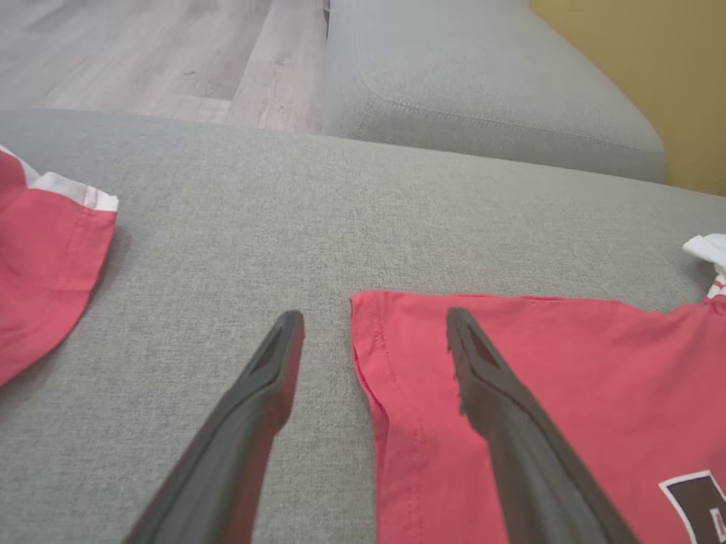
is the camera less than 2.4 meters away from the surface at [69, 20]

yes

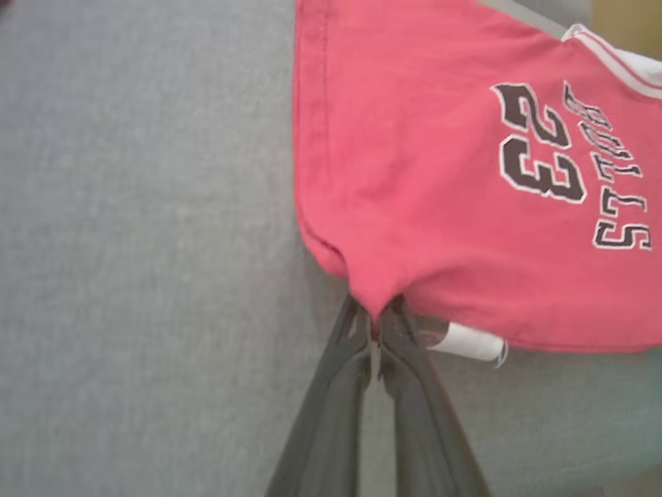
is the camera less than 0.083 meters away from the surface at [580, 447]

no

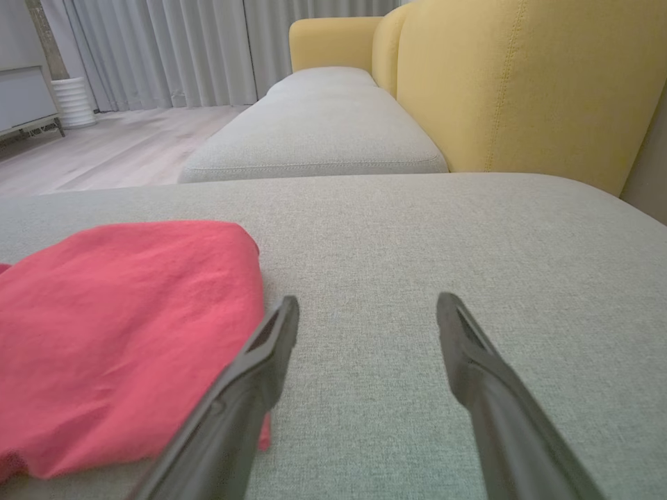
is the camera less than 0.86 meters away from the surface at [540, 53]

yes

